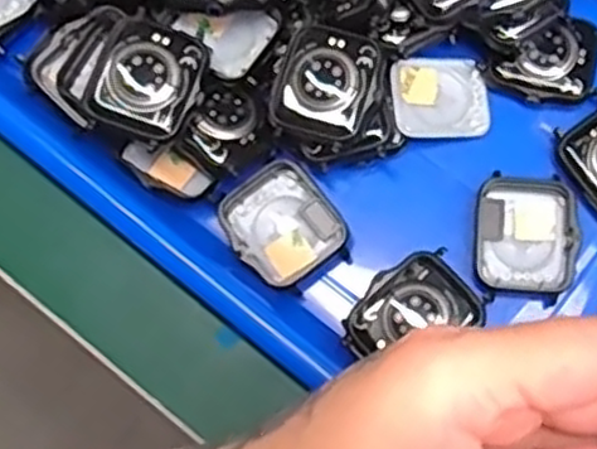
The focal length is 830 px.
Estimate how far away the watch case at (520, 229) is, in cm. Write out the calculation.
Edges: (526, 178), (526, 294)
Actual size ≈ 4.4 cm
Apparent size = 294 - 178 = 116 px
Depth = focal length * actual size / apparent size = 830 * 4.4 / 116 = 31.5 cm
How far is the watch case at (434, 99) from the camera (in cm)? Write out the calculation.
Edges: (390, 99), (488, 99)
Actual size ≈ 3.9 cm
Apparent size = 488 - 390 = 98 px
Depth = focal length * actual size / apparent size = 830 * 3.9 / 98 = 33.0 cm
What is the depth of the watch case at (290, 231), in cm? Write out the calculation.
Edges: (246, 179), (315, 270)
Actual size ≈ 4.3 cm
Apparent size = sqrt((315 - 246)^2 + (270 - 179)^2) = 114 px
Depth = focal length * actual size / apparent size = 830 * 4.3 / 114 = 31.3 cm
